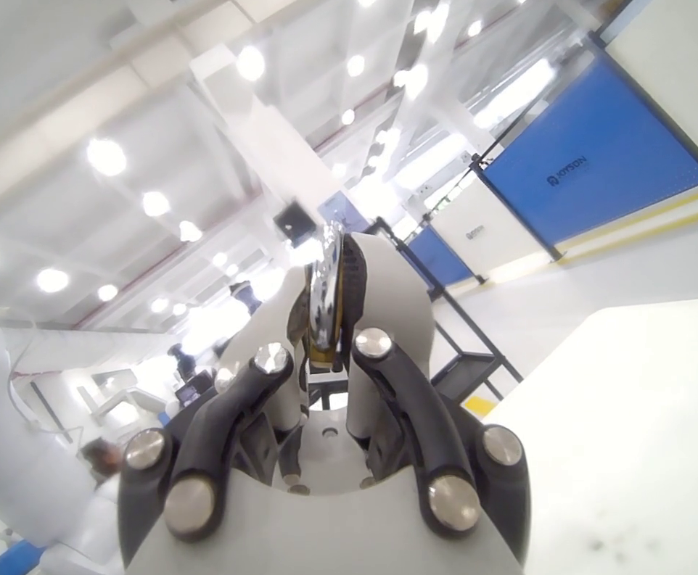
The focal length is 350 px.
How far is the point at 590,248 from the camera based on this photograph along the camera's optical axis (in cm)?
275.8

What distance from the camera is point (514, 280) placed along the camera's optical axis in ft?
12.220

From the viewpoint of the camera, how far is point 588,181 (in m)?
2.443

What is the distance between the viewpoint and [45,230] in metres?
2.893

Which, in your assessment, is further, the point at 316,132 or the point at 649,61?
the point at 316,132

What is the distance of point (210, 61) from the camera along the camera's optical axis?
213.3 centimetres

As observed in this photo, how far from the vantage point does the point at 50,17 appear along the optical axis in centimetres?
179.1

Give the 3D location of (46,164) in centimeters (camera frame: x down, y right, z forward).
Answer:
(-77.9, -192.8, 203.0)

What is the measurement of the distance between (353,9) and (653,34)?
2.399m

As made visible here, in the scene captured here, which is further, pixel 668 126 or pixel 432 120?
pixel 432 120

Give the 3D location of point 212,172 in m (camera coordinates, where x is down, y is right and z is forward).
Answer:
(-1.275, -1.526, 3.757)

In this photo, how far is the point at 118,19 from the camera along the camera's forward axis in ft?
6.765

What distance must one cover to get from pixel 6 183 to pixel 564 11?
640.8cm

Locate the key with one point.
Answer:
[324,294]

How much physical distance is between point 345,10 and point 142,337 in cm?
520.5

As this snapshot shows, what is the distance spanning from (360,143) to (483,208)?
91.62 inches

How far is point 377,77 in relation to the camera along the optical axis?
4.047 metres
